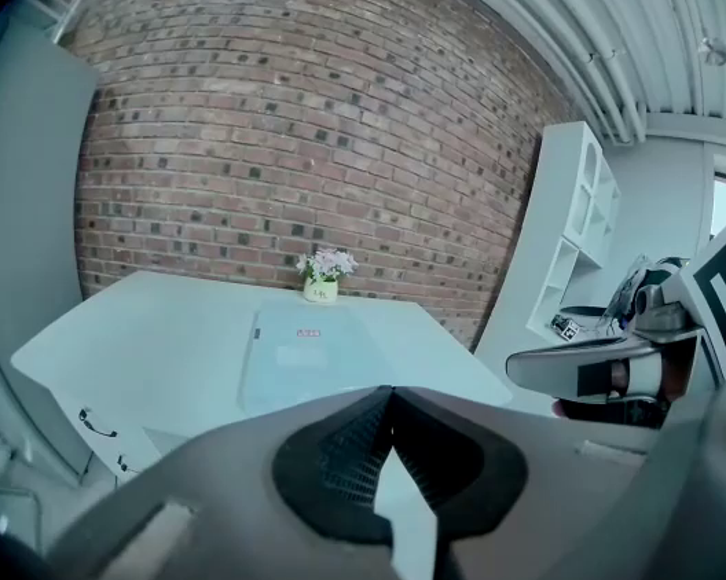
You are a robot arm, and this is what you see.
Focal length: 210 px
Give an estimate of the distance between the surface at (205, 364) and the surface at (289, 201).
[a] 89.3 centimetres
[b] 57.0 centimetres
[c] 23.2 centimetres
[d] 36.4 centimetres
[b] 57.0 centimetres
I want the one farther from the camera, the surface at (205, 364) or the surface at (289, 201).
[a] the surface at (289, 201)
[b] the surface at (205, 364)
[a] the surface at (289, 201)
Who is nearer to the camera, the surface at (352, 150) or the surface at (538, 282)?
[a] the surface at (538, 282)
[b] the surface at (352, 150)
[b] the surface at (352, 150)
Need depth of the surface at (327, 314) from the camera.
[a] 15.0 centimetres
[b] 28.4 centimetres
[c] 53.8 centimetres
[c] 53.8 centimetres
